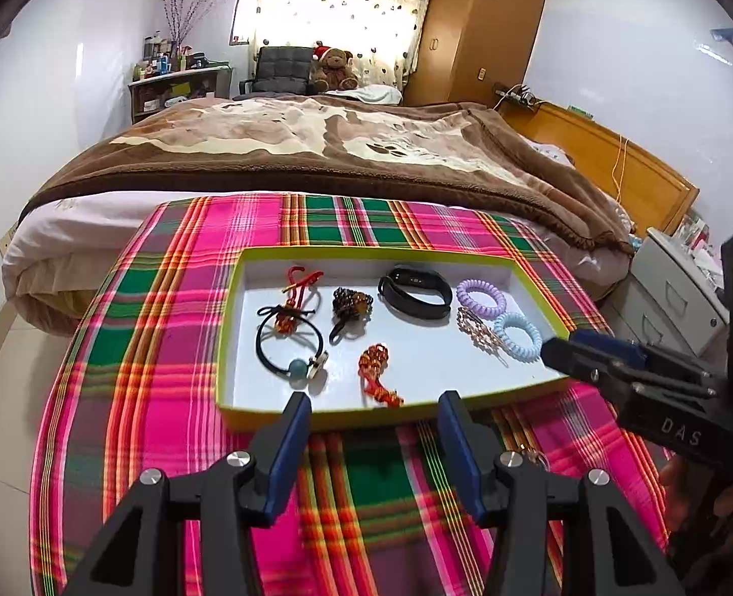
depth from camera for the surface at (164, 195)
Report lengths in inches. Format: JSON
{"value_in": 17.3}
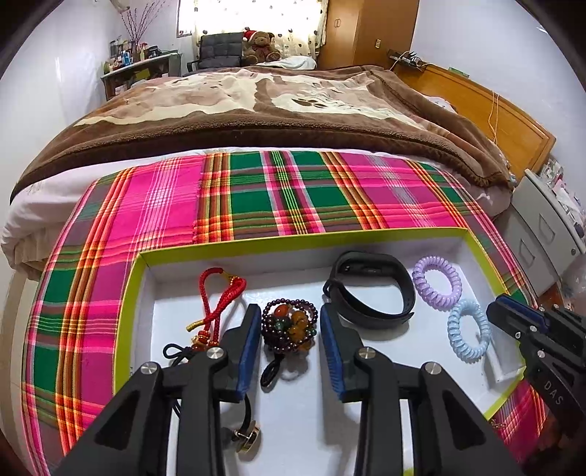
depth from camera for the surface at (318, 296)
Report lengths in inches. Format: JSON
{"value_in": 5.8}
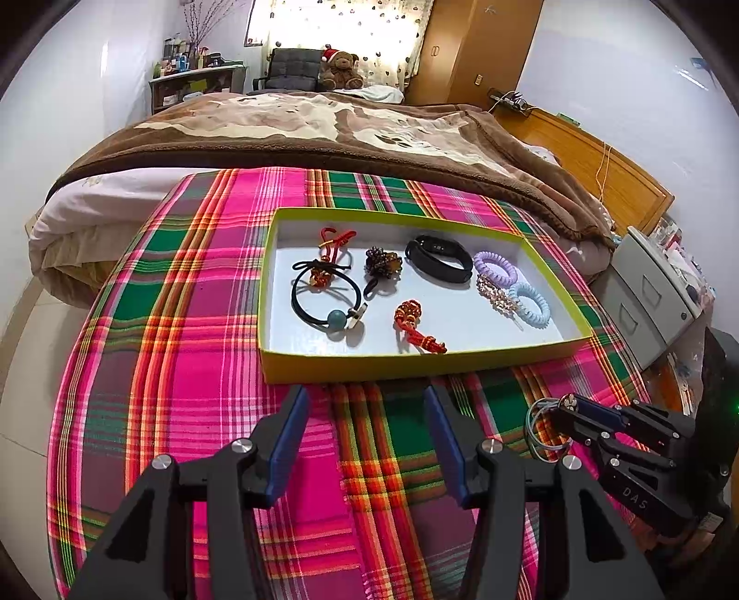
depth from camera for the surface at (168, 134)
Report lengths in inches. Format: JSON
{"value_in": 18.2}
